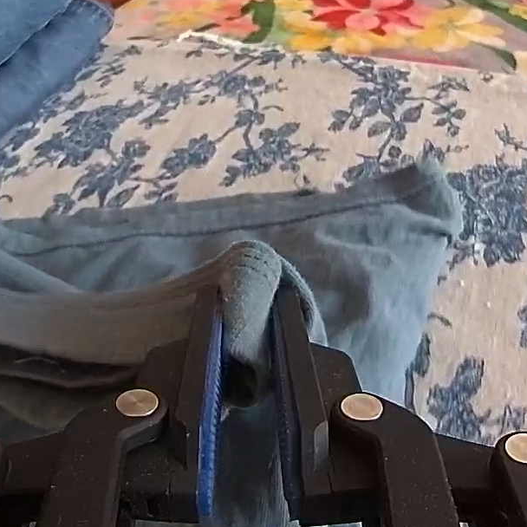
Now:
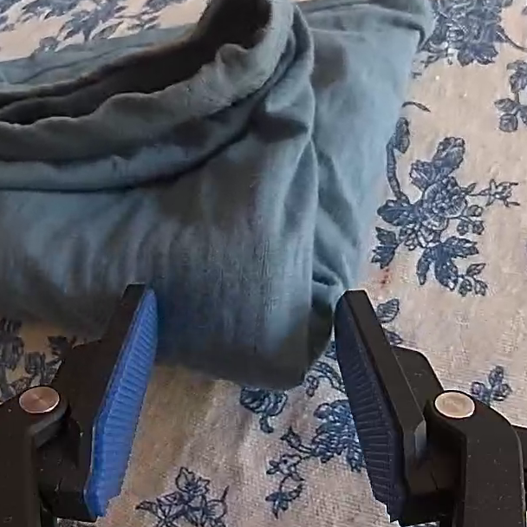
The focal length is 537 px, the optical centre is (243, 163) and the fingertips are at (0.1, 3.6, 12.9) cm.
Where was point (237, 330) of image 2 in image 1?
out of view
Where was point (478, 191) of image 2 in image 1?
[492, 419]
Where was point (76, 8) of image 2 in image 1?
[91, 159]
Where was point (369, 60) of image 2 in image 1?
[395, 287]
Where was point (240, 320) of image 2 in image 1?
out of view
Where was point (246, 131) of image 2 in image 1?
[264, 394]
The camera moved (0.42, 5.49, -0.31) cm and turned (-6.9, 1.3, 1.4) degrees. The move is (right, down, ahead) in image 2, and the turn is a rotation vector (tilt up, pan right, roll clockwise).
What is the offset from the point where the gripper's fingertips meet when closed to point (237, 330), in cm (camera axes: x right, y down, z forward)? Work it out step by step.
Match in image 1: out of view, so can't triangulate
Depth: about 11.7 cm
Right of the camera: about -0.1 cm
Down from the camera: about 3.8 cm
Offset = (right, down, depth) - fingertips = (-0.1, 3.8, 11.7) - (0.1, 3.6, 12.9) = (-0.2, 0.2, -1.2) cm
Between the fingers? yes
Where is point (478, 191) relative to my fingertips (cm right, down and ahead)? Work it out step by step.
Match in image 1: (492, 419)
Lens distortion: too large to triangulate
Depth: about 16.2 cm
Right of the camera: about 7.6 cm
Down from the camera: about 0.9 cm
Offset = (right, down, depth) - fingertips = (7.6, 0.9, 16.2) - (0.1, 3.6, 12.9) = (7.5, -2.7, 3.3) cm
Between the fingers? no
